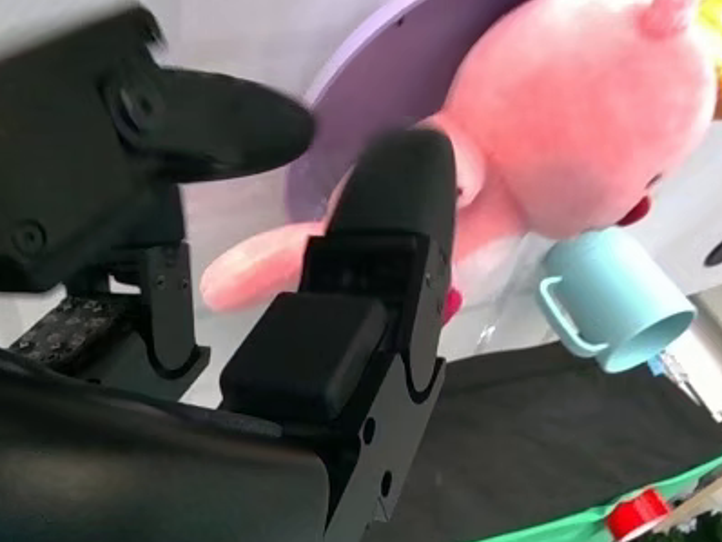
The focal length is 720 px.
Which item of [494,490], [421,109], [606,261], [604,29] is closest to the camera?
[604,29]

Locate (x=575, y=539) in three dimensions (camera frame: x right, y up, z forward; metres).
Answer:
(0.354, -0.443, 1.168)

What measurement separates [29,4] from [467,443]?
0.845 m

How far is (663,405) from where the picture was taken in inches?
45.67

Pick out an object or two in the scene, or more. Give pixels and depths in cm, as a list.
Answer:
- doll [586, 93]: 27.4 cm

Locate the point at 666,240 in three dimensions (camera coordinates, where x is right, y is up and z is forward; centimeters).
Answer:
(26.3, 2.6, 61.9)

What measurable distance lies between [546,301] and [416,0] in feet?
0.929

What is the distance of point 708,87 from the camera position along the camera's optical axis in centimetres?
27.8

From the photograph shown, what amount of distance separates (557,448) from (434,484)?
228mm

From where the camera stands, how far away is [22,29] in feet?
0.819

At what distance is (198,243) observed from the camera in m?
0.377

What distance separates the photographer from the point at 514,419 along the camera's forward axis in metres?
1.035

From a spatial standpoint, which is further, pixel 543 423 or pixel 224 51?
pixel 543 423

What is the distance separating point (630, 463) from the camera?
107.3 centimetres

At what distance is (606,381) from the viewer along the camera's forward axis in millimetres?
1141

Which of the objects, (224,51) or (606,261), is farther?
(606,261)

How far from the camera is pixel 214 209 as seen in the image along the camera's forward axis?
14.34 inches

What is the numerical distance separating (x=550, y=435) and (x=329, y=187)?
30.96 inches
